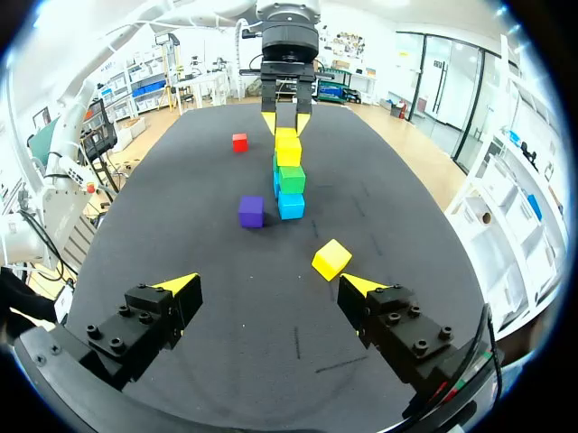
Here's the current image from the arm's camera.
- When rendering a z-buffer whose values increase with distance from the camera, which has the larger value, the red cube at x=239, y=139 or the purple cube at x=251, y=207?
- The red cube
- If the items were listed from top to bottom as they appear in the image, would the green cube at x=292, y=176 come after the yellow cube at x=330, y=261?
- No
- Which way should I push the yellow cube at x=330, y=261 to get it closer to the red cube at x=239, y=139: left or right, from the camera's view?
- Left
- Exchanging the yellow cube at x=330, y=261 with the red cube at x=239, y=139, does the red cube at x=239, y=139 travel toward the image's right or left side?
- Right
